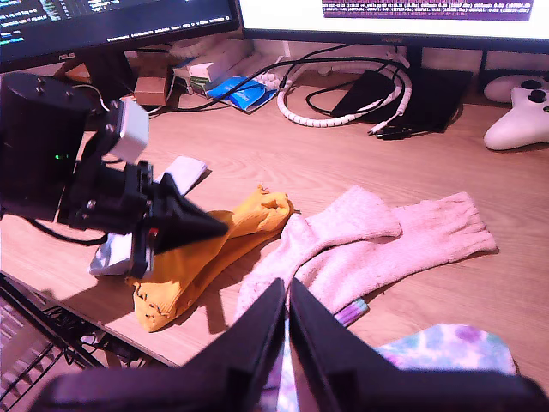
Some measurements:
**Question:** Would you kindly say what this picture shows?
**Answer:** The picture shows a black robot arm reaching over colourful soft fabric items on a wooden desk, with monitors and cables behind them.

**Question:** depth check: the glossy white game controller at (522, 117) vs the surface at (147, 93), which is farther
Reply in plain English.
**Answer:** As for the glossy white game controller at (522, 117) and the surface at (147, 93), the farther away is the surface at (147, 93).

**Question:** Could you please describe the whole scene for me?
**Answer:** A wooden desk holds several crumpled fabric items, including a mustard-orange one, fuzzy pink ones and a pastel tie-dye one. A black robot arm reaches in from the left, and the dark jaws of the camera's own gripper appear at the bottom. At the back are two monitors, coiled black and white cables, and a white game controller on the right.

